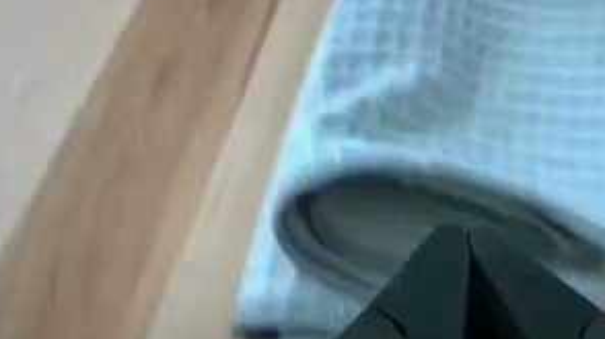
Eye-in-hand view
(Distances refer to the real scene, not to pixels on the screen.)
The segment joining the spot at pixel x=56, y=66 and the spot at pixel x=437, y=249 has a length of 16.1 centimeters.
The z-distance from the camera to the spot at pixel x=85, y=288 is 18.7 centimeters.
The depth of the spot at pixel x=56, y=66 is 21.6 centimeters.
